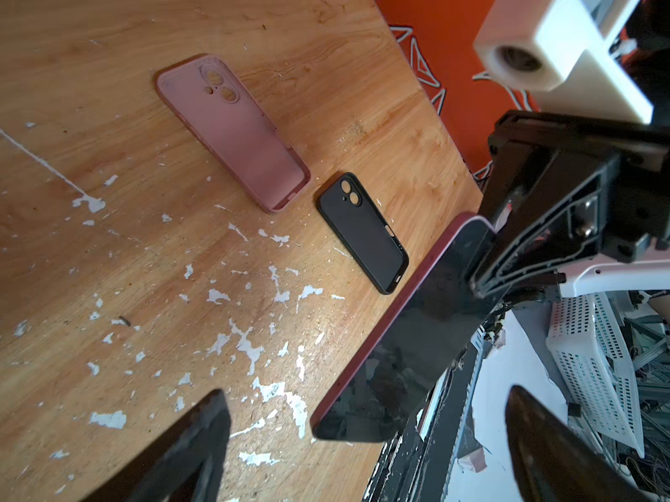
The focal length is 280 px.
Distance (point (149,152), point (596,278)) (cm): 50
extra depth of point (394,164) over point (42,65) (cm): 22
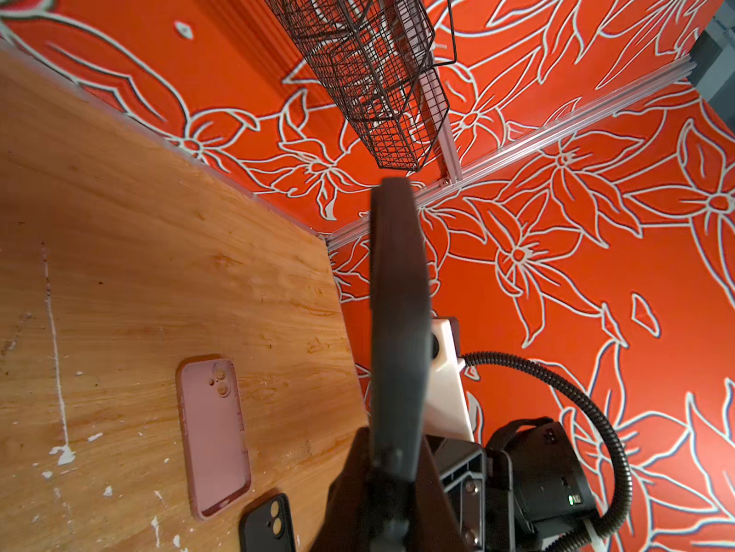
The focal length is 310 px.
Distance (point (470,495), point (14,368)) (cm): 34
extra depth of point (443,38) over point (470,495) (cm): 27
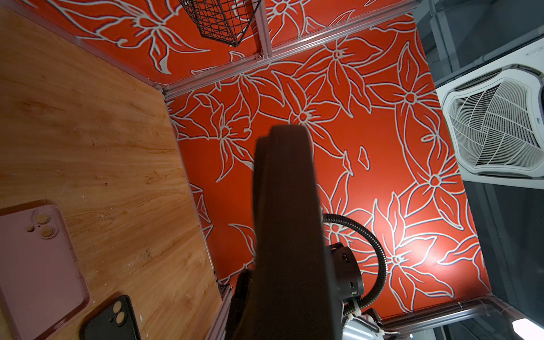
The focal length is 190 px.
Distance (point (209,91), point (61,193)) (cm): 53
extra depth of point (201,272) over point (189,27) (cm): 9
